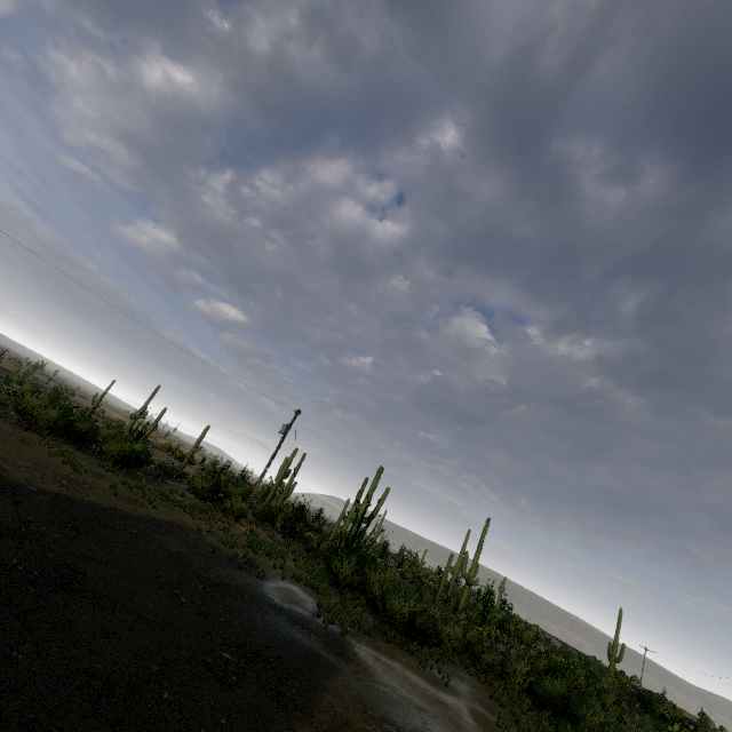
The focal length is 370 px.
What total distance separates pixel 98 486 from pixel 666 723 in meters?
44.3

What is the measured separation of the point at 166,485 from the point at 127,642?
19372mm

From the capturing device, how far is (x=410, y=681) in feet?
36.4

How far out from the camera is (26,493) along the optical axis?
31.0 feet

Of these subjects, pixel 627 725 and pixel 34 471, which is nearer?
pixel 34 471

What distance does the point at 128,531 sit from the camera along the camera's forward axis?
10875 millimetres

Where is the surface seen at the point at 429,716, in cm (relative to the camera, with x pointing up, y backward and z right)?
(-878, -916, 159)

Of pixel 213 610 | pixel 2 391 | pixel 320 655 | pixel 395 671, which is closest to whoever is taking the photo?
pixel 213 610

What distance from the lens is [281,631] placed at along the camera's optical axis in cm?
948

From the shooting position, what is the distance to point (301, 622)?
36.0 ft

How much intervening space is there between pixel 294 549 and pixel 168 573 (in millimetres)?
14912

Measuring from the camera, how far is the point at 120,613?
6359 millimetres

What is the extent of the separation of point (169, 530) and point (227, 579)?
13.1 feet

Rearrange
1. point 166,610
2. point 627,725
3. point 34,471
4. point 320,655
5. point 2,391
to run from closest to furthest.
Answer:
point 166,610, point 320,655, point 34,471, point 627,725, point 2,391

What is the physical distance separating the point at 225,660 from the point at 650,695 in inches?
1859

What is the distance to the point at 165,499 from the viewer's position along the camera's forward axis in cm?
1791

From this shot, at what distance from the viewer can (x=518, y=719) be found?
12.2 meters

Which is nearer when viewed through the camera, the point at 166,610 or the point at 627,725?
the point at 166,610

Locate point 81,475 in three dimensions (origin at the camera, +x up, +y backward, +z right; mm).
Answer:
(-4421, -14812, -11503)

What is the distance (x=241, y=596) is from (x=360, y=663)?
3.85 metres

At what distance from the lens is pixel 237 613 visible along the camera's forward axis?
910 cm

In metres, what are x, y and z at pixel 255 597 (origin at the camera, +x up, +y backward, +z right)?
(-7.01, -11.08, -3.34)

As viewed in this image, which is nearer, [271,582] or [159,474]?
[271,582]
